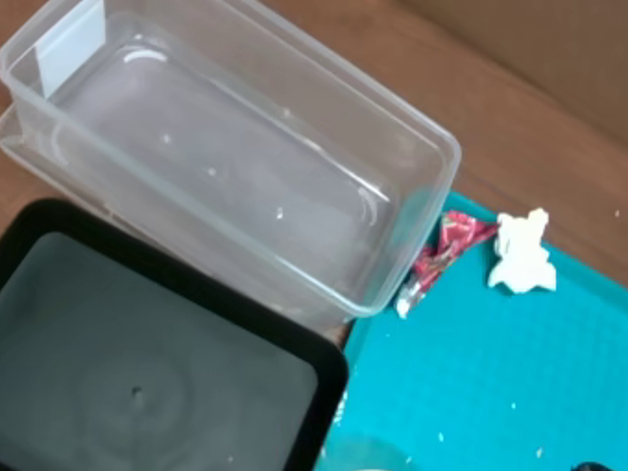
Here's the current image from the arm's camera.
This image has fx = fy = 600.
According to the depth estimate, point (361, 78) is 19.2 in from the camera.
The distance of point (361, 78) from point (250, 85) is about 4.6 in.
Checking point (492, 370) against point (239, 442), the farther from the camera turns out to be point (492, 370).
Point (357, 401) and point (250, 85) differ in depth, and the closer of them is point (357, 401).
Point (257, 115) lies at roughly 22.1 in from the camera.
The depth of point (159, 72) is 21.5 in.
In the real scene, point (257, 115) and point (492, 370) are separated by 12.3 in, point to point.
